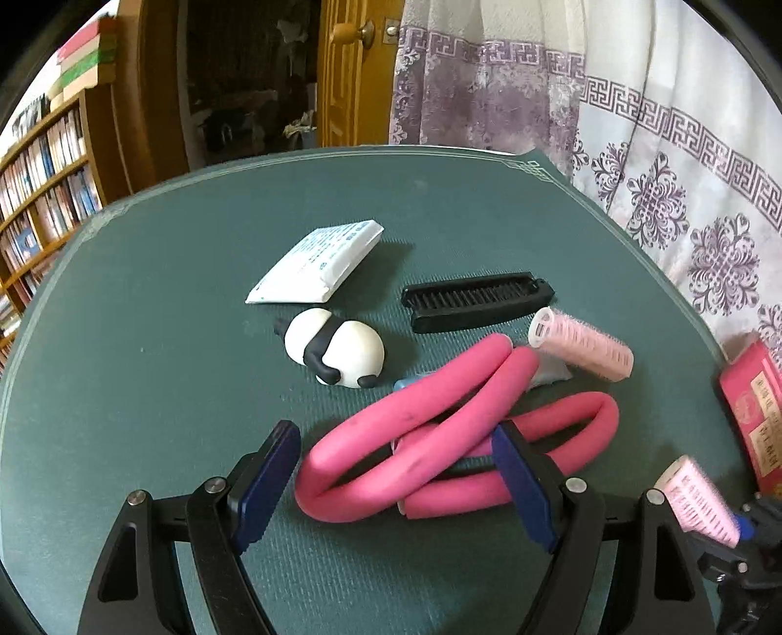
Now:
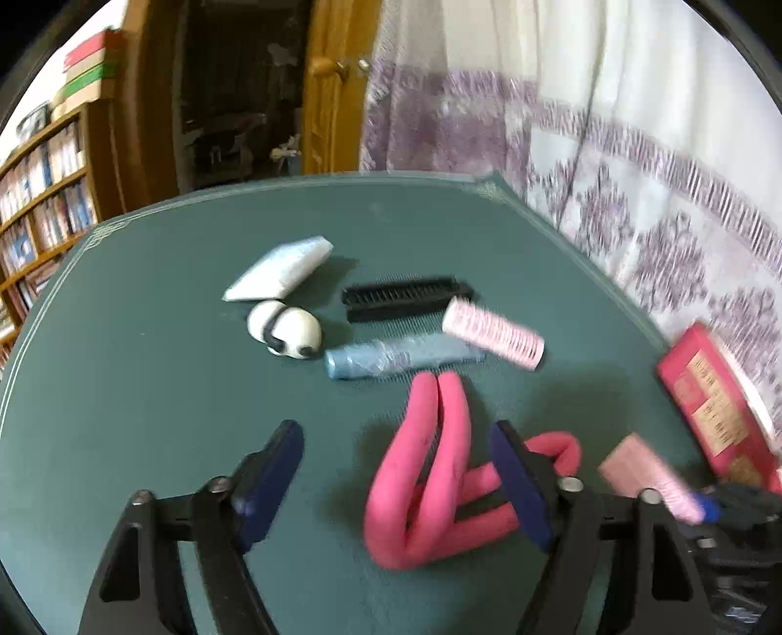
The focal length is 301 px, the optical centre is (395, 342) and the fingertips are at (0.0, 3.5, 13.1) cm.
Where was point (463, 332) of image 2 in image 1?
[563, 345]
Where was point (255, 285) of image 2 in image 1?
[288, 284]
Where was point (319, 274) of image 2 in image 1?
[366, 265]
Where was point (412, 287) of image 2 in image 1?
[488, 287]
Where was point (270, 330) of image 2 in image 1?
[318, 354]
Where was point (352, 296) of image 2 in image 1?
[416, 298]
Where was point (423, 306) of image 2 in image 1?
[503, 312]
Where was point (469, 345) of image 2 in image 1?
[561, 361]
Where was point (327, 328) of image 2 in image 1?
[388, 342]
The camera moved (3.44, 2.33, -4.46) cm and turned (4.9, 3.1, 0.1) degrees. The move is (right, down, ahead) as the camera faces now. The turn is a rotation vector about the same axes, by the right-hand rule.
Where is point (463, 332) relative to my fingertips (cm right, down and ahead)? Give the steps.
Same point in image 1: (563, 345)
Lens distortion: too large to triangulate
Depth by eye ~ 18.8 cm
Right of the camera = (x - centre x) * depth / focal length = (463 - 395) * 18.8 / 301 = 4.2 cm
Down from the camera = (y - centre y) * depth / focal length = (332 - 342) * 18.8 / 301 = -0.6 cm
Offset = (right, down, depth) - fingertips = (4.2, -0.6, 18.8) - (0.0, 3.5, 13.1) = (4.2, -4.1, 5.7) cm
Between the fingers? no
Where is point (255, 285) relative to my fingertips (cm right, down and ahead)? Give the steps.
Same point in image 1: (288, 284)
Lens distortion: too large to triangulate
Depth by eye ~ 19.2 cm
Right of the camera ~ -9.8 cm
Down from the camera ~ -4.1 cm
Offset = (right, down, depth) - fingertips = (-9.8, -4.1, 19.2) - (0.0, 3.5, 13.1) = (-9.8, -7.6, 6.1) cm
Between the fingers? no
